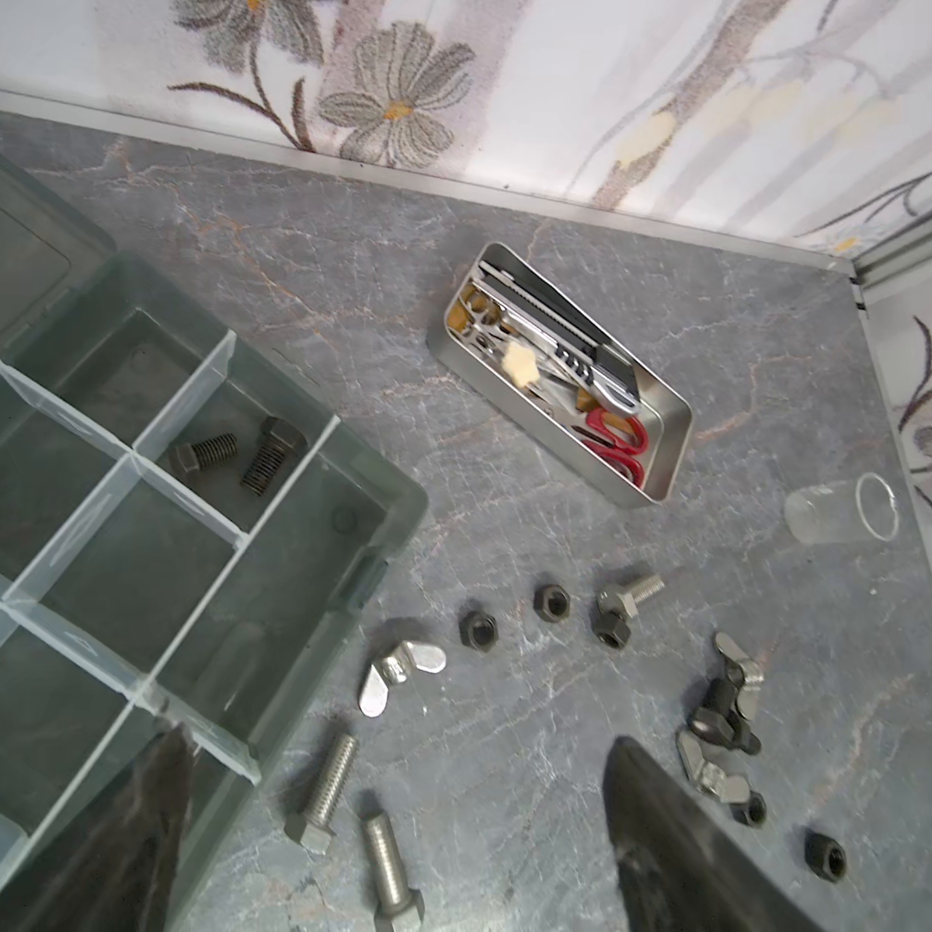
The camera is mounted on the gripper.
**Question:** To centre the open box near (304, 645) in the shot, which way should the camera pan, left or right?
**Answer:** Left.

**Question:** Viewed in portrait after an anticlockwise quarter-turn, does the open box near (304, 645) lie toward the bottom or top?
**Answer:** Bottom.

